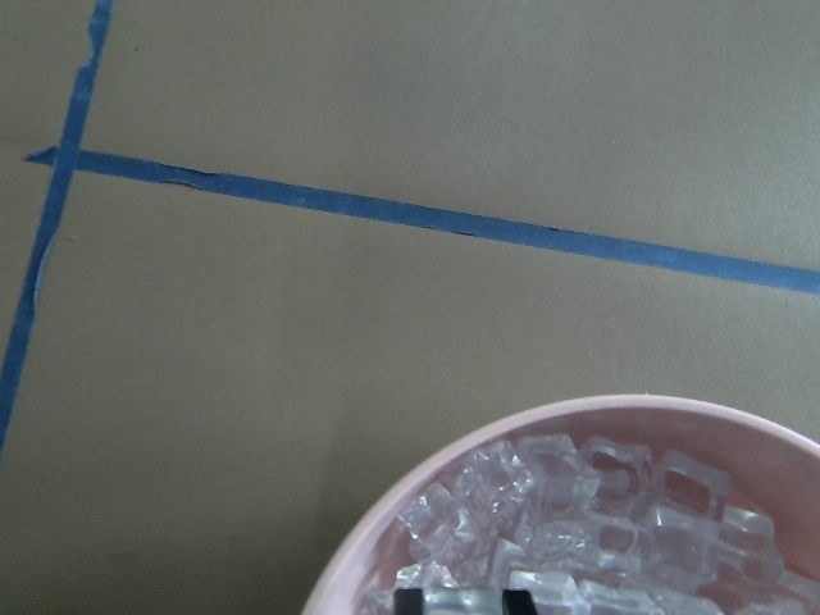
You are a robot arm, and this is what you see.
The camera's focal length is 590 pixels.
<question>open gripper how much for the ice at (687, 486)? (in cm)</question>
<answer>I'd estimate 1.8 cm.</answer>
<question>From the camera, how far is the ice at (687, 486)? (in cm)</question>
<answer>It's 21.1 cm away.</answer>
<question>Depth to the pink bowl, please. (in cm)</question>
<answer>Roughly 18.4 cm from the viewpoint.</answer>
